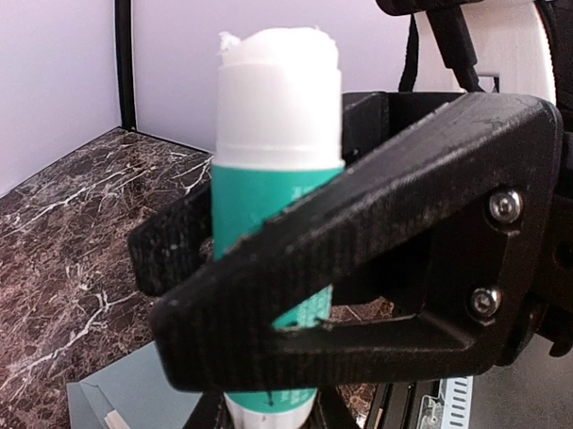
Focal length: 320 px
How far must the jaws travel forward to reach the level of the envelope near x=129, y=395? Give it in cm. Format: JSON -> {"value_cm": 10.7}
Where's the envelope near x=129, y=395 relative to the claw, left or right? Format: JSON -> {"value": "left"}
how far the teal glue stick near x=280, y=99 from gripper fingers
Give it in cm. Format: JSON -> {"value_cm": 8.3}
